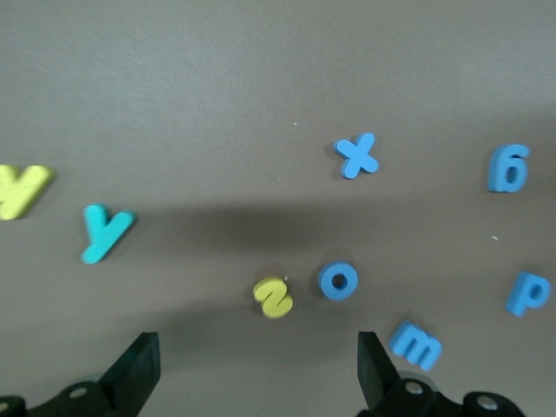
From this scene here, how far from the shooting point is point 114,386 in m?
0.113

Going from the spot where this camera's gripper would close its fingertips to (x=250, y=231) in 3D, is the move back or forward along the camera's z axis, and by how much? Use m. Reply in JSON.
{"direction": "forward", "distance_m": 0.043}

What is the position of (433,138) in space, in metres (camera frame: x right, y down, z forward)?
(0.101, -0.049, 0.222)

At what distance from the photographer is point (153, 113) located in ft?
0.608

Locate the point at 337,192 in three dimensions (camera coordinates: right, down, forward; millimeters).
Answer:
(36, -13, 215)

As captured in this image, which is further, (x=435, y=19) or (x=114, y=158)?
(x=435, y=19)

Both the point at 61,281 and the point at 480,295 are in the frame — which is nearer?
the point at 61,281

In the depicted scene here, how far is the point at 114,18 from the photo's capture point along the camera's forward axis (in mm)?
174

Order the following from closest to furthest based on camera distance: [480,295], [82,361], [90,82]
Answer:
[90,82]
[82,361]
[480,295]

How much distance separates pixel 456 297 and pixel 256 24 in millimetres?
229

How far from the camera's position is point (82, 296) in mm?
193

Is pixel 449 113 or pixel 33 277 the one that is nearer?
pixel 33 277

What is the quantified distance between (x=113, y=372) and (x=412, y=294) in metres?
0.195

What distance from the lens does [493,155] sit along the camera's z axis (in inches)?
9.21

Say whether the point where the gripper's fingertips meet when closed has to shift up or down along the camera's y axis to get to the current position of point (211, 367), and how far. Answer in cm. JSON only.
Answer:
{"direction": "down", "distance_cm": 3.8}

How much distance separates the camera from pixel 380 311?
23.5 cm

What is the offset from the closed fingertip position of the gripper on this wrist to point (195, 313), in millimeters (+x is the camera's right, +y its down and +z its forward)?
(-42, 0, 44)

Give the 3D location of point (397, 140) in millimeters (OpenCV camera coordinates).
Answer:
(76, -47, 217)

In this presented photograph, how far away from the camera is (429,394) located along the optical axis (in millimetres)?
101

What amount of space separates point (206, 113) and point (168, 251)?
0.084 m

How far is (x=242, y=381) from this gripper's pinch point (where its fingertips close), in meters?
0.078

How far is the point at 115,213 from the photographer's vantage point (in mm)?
190

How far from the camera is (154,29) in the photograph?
0.179 m

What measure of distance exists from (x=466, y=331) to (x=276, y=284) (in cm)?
15.7

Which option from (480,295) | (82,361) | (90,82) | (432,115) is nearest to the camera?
(90,82)

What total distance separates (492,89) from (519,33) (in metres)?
0.040

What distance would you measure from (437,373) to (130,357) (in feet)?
0.751
